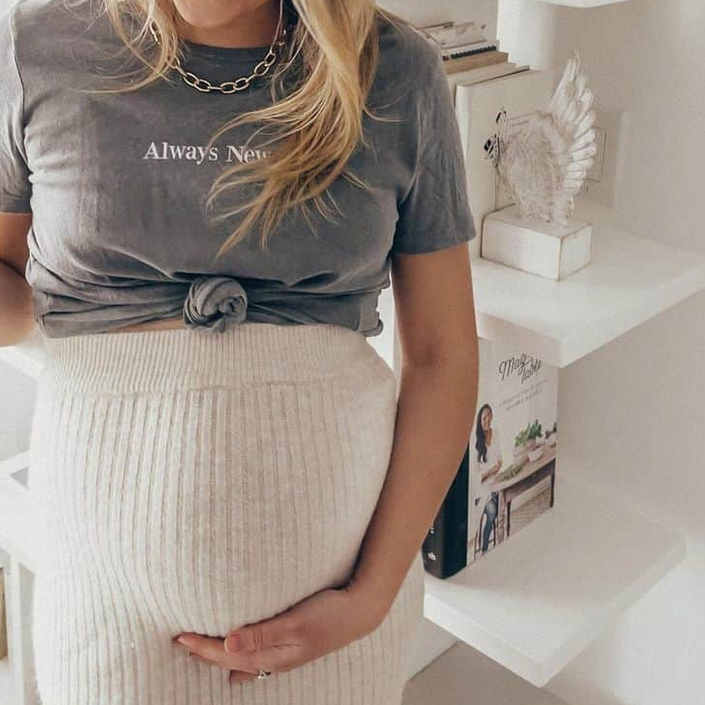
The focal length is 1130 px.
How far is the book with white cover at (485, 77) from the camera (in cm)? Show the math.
Opposite edges: (452, 94), (525, 67)
Real size ≈ 8.7 cm
Size in pixels = √((525 - 452)² + (94 - 67)²) = 78 px
Distance = focal length × real size / size in pixels = 1130 × 8.7 / 78 = 126.0 cm
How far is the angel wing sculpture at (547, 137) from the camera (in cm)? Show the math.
Opposite edges: (581, 66), (518, 212)
Real size ≈ 16.8 cm
Size in pixels = √((581 - 518)² + (212 - 66)²) = 159 px
Distance = focal length × real size / size in pixels = 1130 × 16.8 / 159 = 119.4 cm
